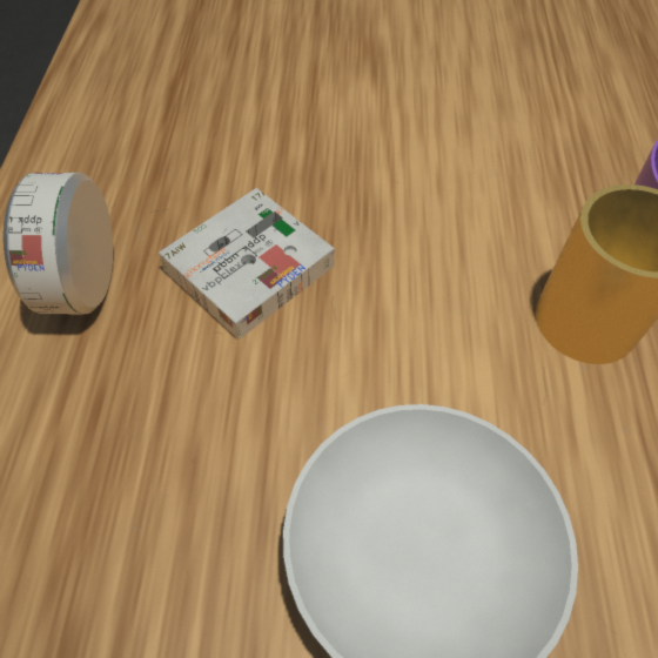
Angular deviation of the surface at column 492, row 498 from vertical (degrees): 58 deg
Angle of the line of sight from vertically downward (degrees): 33 deg
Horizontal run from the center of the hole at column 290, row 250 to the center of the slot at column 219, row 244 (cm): 4.7 cm
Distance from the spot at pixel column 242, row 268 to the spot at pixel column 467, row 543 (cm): 21.2 cm
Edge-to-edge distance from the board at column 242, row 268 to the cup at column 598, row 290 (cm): 13.7 cm
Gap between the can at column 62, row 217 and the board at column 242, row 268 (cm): 3.3 cm
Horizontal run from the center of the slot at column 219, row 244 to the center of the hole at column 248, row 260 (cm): 2.4 cm
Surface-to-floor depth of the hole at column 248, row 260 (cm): 1.0 cm
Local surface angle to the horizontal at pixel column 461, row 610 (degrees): 0 deg
